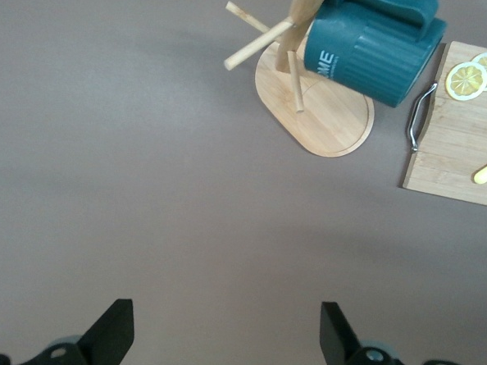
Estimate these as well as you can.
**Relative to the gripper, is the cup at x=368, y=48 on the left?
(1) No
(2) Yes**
1

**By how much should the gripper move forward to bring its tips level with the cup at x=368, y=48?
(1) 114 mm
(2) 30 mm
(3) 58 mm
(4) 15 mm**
1

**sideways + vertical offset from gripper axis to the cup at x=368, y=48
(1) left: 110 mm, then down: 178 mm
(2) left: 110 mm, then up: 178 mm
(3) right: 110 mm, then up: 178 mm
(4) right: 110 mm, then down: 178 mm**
3

